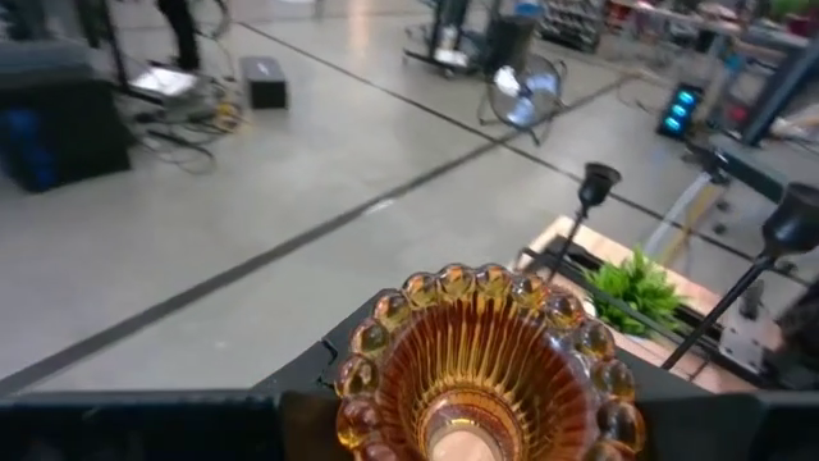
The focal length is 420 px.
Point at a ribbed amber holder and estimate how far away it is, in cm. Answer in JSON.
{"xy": [484, 378], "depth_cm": 8.0}
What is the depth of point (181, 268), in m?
1.701
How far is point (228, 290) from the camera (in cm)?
164.3
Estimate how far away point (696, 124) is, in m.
3.418
